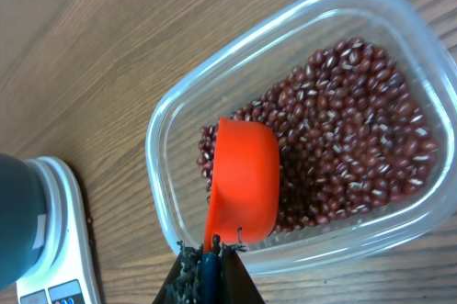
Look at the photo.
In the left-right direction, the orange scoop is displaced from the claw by 0.5 inches right.
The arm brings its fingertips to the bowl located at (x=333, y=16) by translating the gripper 2.1 inches right, 2.8 inches up and 3.3 inches forward.
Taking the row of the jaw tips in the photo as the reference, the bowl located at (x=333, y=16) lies above it.
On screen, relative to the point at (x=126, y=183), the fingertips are lower.
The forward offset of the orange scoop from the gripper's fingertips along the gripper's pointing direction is 1.2 inches.
